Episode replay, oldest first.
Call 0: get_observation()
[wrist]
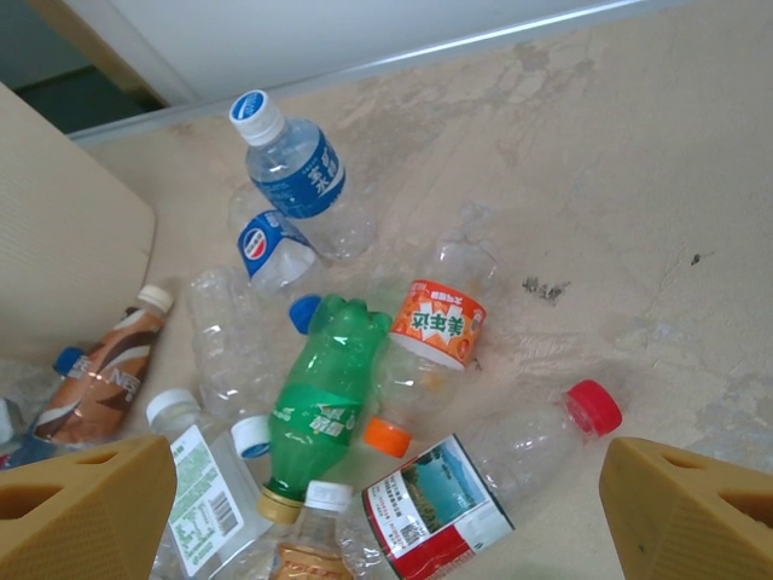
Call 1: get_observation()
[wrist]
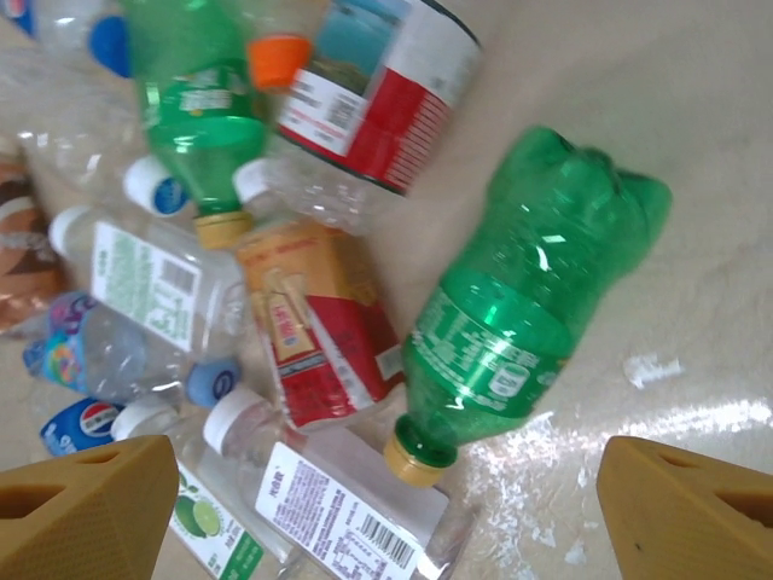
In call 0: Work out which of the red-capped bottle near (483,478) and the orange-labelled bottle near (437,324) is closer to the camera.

The red-capped bottle

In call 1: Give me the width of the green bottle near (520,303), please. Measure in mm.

55mm

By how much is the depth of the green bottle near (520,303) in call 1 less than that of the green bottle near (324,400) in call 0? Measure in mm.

156mm

